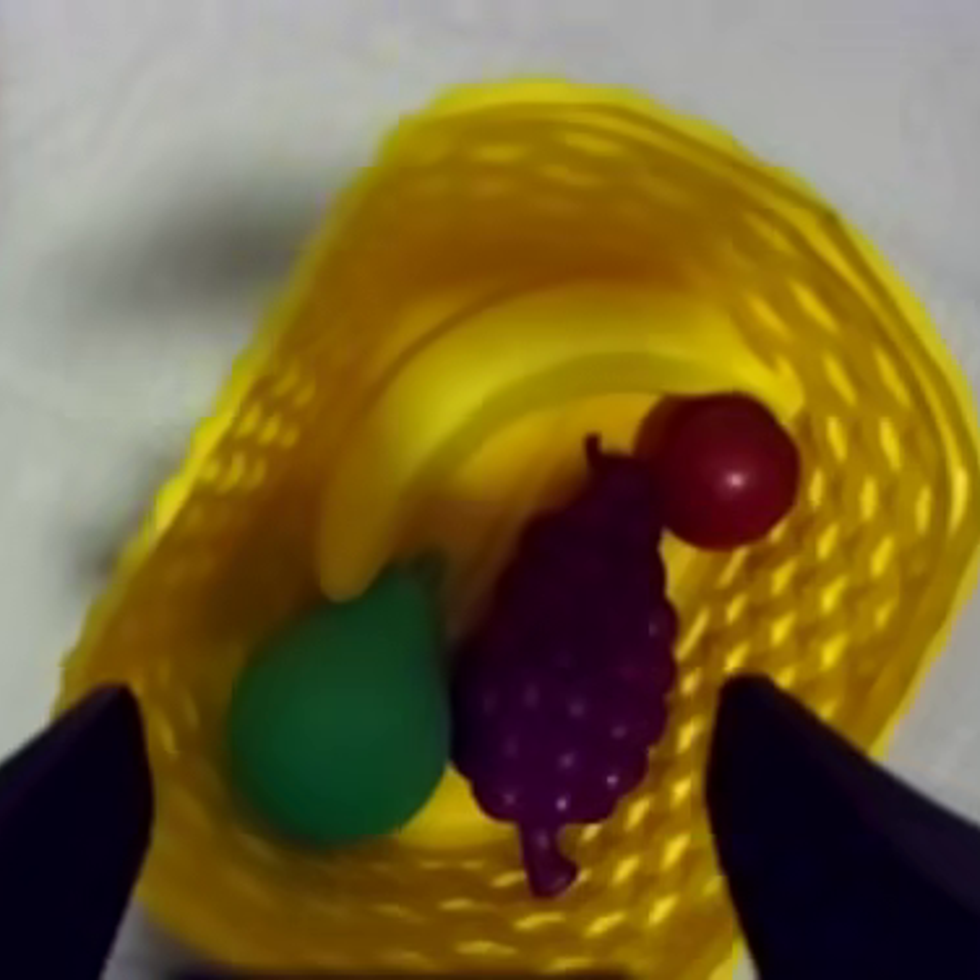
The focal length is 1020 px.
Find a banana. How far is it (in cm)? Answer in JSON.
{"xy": [478, 392], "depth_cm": 27.9}
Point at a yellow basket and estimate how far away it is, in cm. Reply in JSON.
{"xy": [879, 392], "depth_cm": 25.5}
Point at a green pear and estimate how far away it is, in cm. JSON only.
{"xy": [332, 733], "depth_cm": 24.4}
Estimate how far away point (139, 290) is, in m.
0.286
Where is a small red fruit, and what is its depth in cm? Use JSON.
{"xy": [718, 470], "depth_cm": 28.4}
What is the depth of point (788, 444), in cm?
28.3
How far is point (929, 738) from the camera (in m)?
0.341
